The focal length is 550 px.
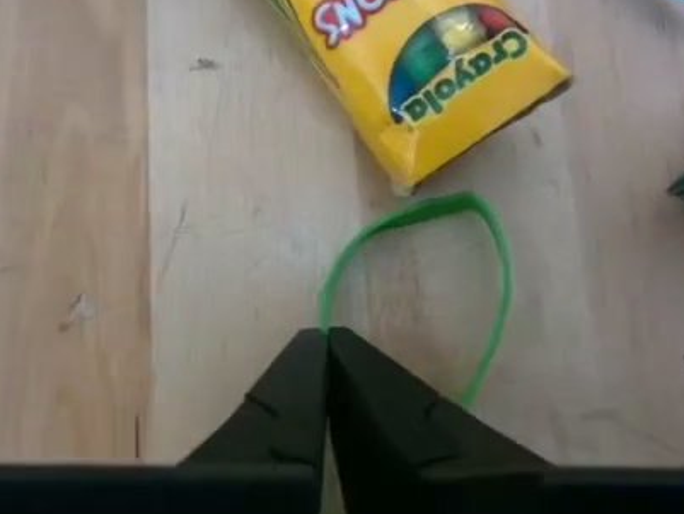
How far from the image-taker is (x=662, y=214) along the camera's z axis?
0.121 m

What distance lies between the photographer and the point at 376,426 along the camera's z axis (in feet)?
0.234

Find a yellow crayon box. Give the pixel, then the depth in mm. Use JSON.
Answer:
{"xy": [425, 41], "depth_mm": 98}

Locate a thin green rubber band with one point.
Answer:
(475,246)

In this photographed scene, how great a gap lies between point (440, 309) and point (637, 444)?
4.5 centimetres

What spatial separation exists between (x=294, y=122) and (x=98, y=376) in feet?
0.210

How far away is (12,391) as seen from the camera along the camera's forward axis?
3.89 inches

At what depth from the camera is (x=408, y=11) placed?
98 mm

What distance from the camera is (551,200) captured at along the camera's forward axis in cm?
11.8

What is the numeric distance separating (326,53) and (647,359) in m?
0.086

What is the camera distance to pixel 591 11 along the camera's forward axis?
0.126 metres

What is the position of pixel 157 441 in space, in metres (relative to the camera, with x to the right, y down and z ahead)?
(-0.035, 0.035, 0.101)

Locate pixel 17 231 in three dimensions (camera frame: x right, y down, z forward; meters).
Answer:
(-0.065, -0.005, 0.103)

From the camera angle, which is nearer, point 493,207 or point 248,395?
point 248,395

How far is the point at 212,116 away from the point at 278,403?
0.065 metres

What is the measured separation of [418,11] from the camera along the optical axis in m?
0.098

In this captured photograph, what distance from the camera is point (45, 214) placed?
4.11 inches

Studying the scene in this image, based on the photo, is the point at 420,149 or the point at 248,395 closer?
the point at 248,395
